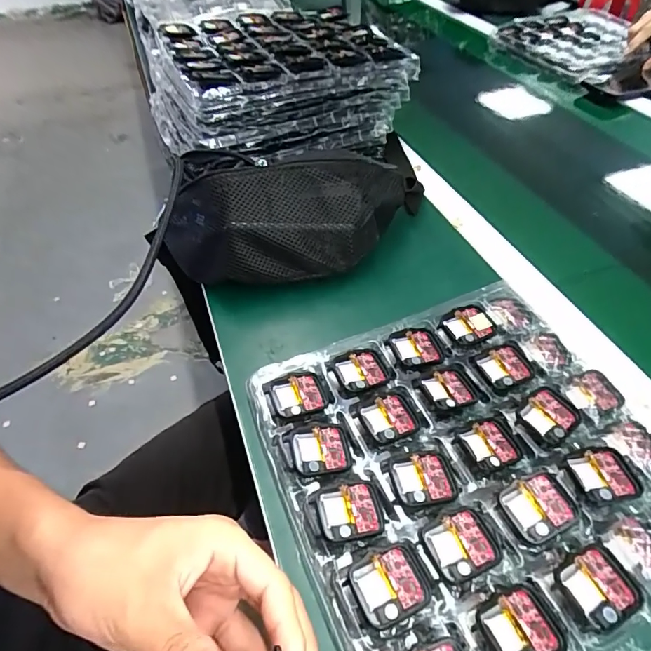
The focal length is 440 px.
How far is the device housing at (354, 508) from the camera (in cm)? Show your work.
Opposite edges: (319, 519), (377, 505)
Real size: about 4.0 cm
Size in the image = sqrt((377 - 319)^2 + (519 - 505)^2) = 60 px
Distance from the camera = focal length * real size / size in the image = 440 * 4.0 / 60 = 29.3 cm
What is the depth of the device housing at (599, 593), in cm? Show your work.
Opposite edges: (568, 555), (623, 622)
Real size: about 5.0 cm
Size in the image = sqrt((623 - 568)^2 + (622 - 555)^2) = 87 px
Distance from the camera = focal length * real size / size in the image = 440 * 5.0 / 87 = 25.3 cm
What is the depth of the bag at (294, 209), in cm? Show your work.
Opposite edges: (164, 244), (424, 191)
Real size: about 28.1 cm
Size in the image = sqrt((424 - 164)^2 + (244 - 191)^2) = 265 px
Distance from the camera = focal length * real size / size in the image = 440 * 28.1 / 265 = 46.7 cm
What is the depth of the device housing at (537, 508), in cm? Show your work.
Opposite edges: (517, 481), (554, 536)
Real size: about 4.4 cm
Size in the image = sqrt((554 - 517)^2 + (536 - 481)^2) = 66 px
Distance from the camera = focal length * real size / size in the image = 440 * 4.4 / 66 = 29.3 cm
